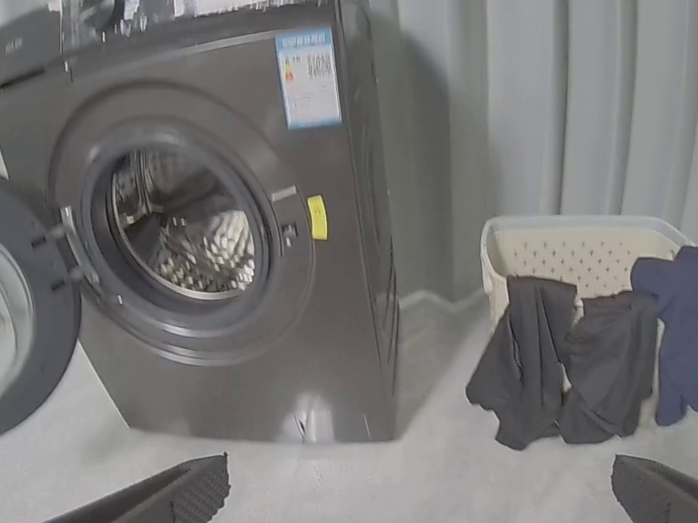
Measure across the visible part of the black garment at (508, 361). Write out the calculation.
True size ≈ 13.0 cm
Edges: (480, 358), (562, 368)
Size in pixels = √((562 − 480)² + (368 − 358)²) = 83 px
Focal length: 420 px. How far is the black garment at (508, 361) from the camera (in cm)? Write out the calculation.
Distance = focal length × true size / size in pixels = 420 × 13.0 / 83 = 65.8 cm
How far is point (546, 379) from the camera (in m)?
0.620
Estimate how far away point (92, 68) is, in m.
0.440
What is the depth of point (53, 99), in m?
0.456
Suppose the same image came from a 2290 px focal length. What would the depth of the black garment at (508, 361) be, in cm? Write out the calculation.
Distance = focal length × true size / size in pixels = 2290 × 13.0 / 83 = 358.7 cm
